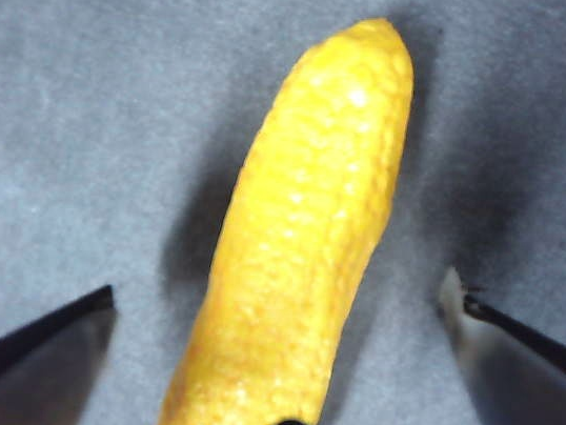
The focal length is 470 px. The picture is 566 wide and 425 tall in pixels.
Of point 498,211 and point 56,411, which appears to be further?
point 498,211

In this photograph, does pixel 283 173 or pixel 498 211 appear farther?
pixel 498 211

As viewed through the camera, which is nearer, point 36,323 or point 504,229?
point 36,323

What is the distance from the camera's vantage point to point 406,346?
5.41 inches

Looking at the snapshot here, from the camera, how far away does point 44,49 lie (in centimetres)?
14.1

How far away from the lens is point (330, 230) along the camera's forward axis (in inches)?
4.02

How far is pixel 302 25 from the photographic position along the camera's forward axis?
12.8 centimetres

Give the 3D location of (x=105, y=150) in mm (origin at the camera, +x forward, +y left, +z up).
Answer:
(142, 53, 18)

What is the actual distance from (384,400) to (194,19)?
0.12 m

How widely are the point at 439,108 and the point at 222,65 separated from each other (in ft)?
0.20

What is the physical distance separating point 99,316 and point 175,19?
83mm

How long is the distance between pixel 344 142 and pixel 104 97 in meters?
0.08

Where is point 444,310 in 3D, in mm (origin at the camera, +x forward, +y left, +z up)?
(133, -45, -27)

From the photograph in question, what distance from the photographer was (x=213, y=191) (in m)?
0.14

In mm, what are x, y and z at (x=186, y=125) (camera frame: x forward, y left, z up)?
(138, 28, 25)

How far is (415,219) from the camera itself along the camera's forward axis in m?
0.13

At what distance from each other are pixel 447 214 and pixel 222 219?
6.4 centimetres

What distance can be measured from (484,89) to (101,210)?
0.12m

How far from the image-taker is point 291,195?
102 millimetres

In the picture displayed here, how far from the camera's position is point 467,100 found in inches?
4.92

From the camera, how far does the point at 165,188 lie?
0.464ft
